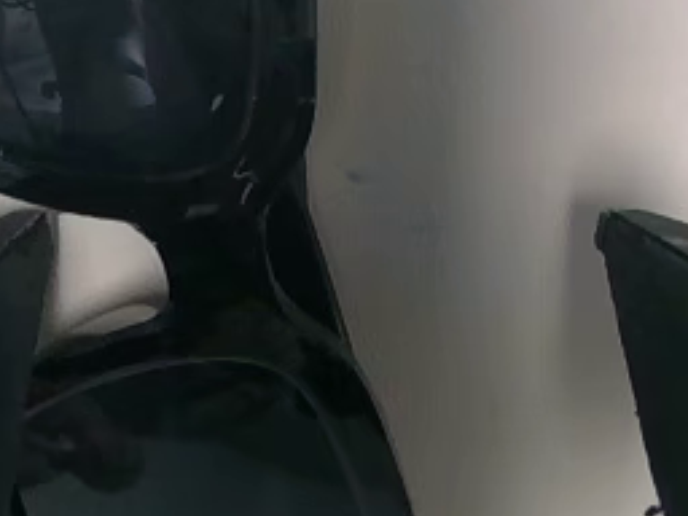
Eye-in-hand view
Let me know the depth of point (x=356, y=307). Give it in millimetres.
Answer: Estimated at 140 millimeters.
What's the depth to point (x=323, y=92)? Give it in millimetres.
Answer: Around 126 millimeters.
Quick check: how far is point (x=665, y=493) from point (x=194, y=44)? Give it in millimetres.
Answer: Estimated: 67 millimeters.
